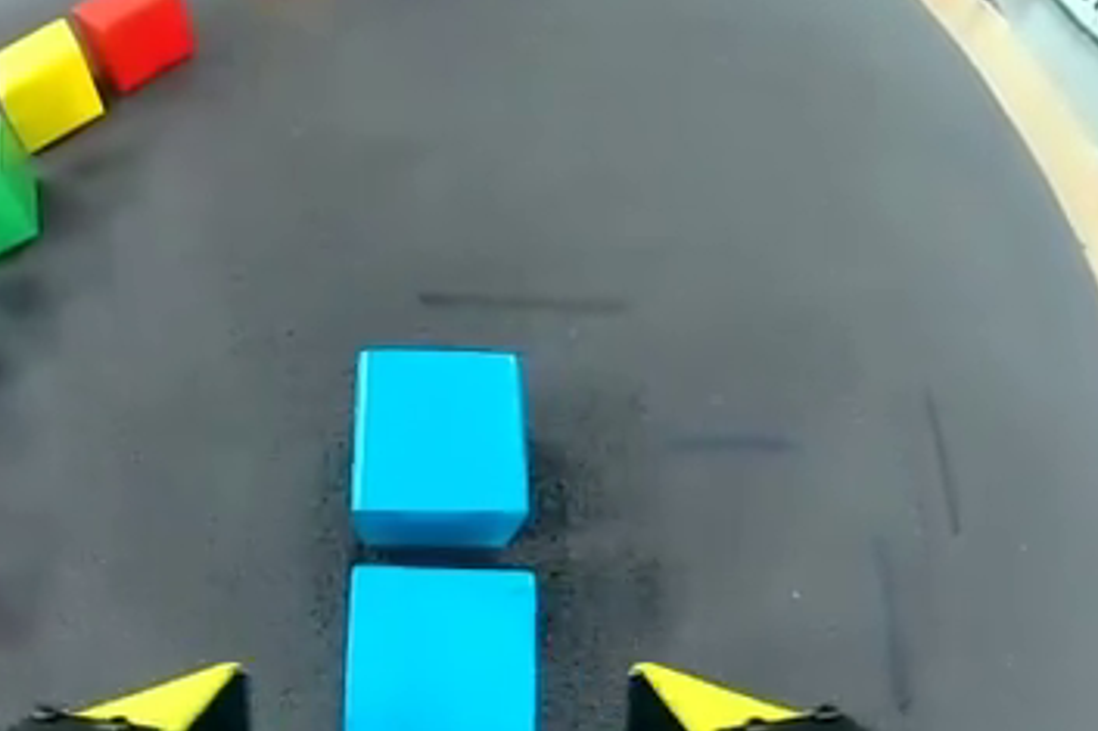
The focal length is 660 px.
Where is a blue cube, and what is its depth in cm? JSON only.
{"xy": [437, 636], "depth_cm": 10.0}
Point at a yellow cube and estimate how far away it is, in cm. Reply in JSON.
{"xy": [45, 82], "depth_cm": 15.3}
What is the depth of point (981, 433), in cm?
15.6
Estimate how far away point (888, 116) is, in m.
0.212
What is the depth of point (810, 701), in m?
0.126
